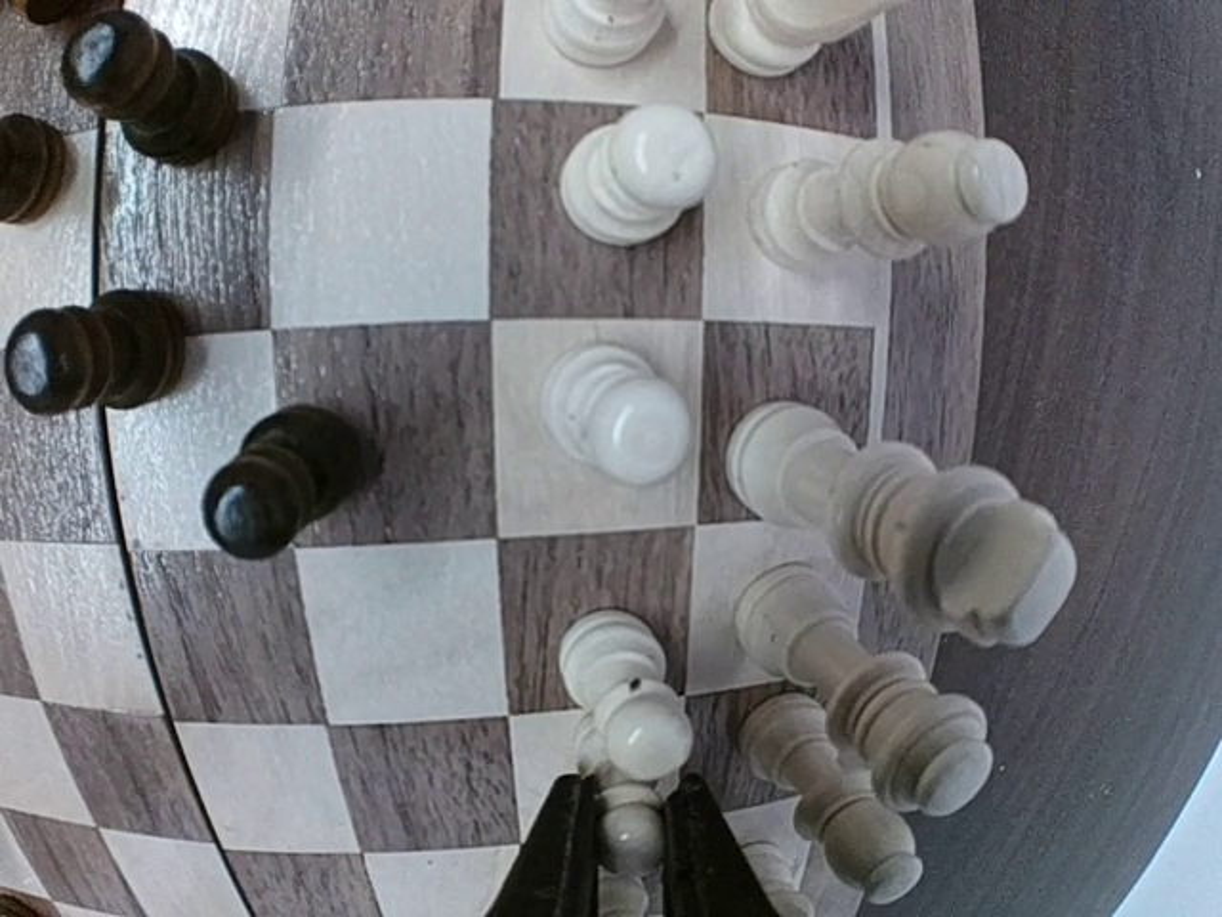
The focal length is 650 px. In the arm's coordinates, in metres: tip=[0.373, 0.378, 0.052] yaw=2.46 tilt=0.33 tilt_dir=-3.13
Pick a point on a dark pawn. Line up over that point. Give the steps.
Dark pawn: pixel (111, 354)
Going straight down, the gripper lands at: (631, 801)
Offset right in the picture ~ -0.061 m
Offset up in the picture ~ 0.073 m
Picture right, in the arm's axes = (cos(yaw), sin(yaw)) = (cos(2.46), sin(2.46)) = (-0.777, 0.630)
Picture up, in the arm's axes = (-sin(yaw), cos(yaw)) = (-0.630, -0.777)
Move = offset right * picture right + offset up * picture up = -0.061 * (-0.777, 0.630) + 0.073 * (-0.630, -0.777) = (0.001, -0.095) m
New position = tip + move = (0.373, 0.378) + (0.001, -0.095) = (0.374, 0.283) m
Length of the move = sqrt(0.001**2 + (-0.095)**2) = 0.095 m
Lined up to begin with (within 0.02 m)? 0.095 >= 0.02, so no
